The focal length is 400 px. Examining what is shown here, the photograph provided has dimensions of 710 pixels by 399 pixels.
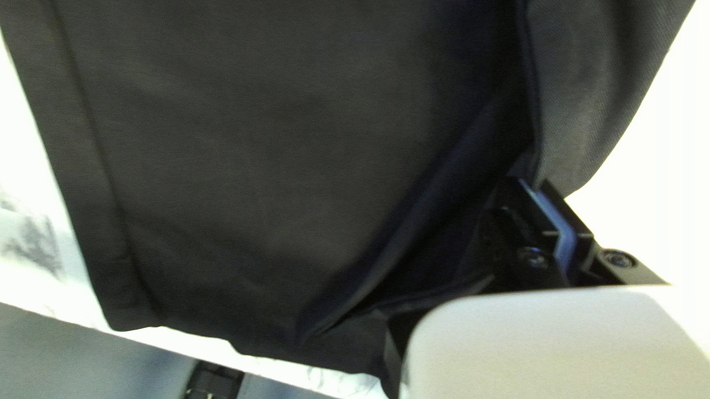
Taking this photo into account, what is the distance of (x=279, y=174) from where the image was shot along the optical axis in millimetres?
244

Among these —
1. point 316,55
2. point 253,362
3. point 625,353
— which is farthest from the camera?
point 253,362

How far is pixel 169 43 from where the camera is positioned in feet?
0.652

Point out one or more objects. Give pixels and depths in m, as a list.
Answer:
- black cloth [277, 166]: 0.240 m

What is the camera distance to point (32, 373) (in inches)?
15.47

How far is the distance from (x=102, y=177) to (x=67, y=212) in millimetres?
51

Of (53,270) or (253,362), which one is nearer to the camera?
(53,270)

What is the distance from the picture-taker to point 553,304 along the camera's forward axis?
0.246ft

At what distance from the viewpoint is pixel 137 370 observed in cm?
41.6

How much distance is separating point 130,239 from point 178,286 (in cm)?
5.7

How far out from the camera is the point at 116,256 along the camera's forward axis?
1.014ft

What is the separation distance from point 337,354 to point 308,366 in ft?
0.148

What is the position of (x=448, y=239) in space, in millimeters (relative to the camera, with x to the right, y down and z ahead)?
(56, 18, 243)

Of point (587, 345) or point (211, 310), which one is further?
point (211, 310)

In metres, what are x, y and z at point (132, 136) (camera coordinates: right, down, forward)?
(-0.134, -0.044, 0.239)

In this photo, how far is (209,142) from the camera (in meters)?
0.235

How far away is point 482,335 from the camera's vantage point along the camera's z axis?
7.0cm

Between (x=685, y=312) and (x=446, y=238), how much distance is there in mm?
171
